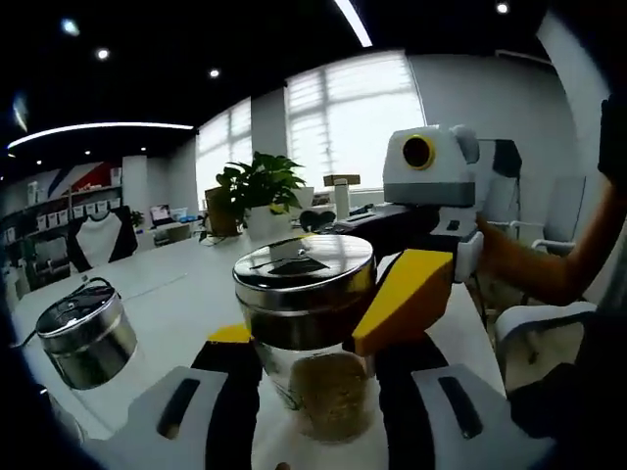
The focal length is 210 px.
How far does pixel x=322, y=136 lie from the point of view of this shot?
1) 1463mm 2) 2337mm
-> 2)
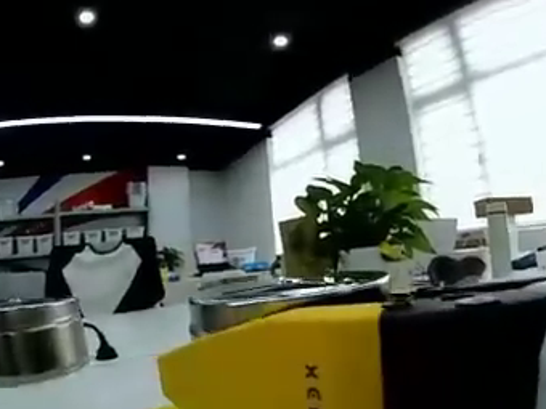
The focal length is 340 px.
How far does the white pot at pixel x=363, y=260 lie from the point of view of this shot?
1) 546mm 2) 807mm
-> 2)
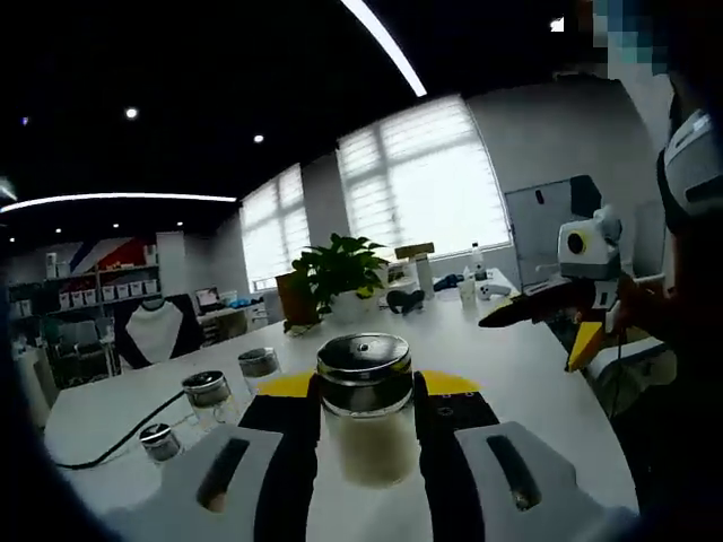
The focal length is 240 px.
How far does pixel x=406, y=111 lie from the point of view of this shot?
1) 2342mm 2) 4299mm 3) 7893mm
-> 1)
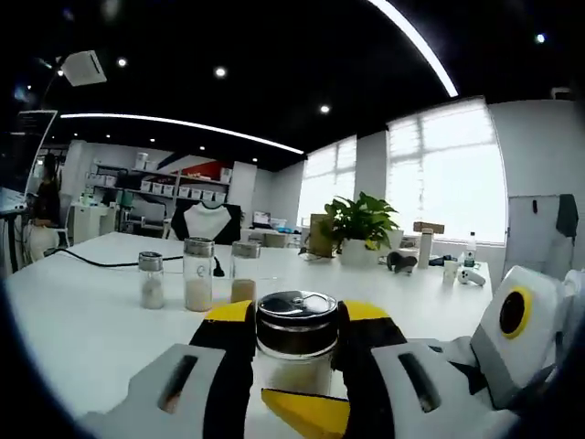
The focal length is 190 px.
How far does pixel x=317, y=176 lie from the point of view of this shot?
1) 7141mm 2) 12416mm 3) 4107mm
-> 3)
